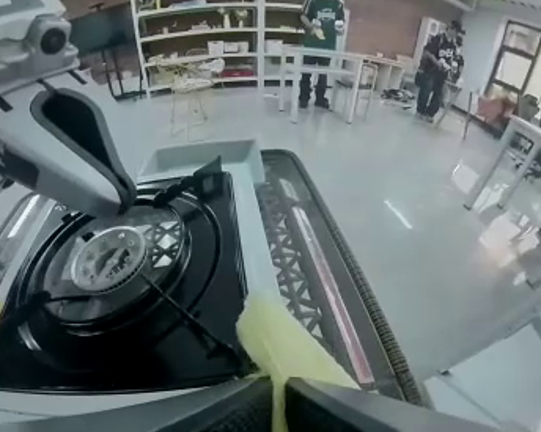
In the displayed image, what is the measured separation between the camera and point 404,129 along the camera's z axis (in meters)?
2.761

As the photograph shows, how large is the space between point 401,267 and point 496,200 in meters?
1.555

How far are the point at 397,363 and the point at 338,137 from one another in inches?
96.31

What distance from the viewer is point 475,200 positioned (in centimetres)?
147.2

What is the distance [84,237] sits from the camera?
0.191m

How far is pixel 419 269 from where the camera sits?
108.7 cm

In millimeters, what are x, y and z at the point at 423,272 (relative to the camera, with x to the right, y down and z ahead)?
(807, 272, 1072)

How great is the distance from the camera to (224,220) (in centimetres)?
20.2

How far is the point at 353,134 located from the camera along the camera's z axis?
2453 millimetres

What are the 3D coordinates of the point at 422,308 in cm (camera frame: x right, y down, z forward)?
(70.6, 40.7, 90.9)

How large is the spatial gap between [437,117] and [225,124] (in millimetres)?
3186

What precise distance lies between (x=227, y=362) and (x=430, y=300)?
1.184 metres

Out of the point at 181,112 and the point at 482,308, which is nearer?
the point at 482,308

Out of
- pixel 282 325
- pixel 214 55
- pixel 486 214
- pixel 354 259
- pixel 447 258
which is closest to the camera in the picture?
pixel 282 325

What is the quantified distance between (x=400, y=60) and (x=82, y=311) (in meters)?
5.730

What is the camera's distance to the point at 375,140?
2.376m

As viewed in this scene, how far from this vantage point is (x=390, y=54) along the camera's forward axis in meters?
4.053

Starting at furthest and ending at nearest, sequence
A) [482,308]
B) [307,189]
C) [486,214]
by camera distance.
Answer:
[486,214] → [482,308] → [307,189]

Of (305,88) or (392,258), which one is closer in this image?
(392,258)

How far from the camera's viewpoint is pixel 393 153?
2.168 m

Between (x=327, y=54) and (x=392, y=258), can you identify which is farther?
(x=327, y=54)

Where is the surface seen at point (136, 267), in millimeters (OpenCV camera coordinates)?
(-102, 36, 163)

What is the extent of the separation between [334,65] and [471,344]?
2.971 metres
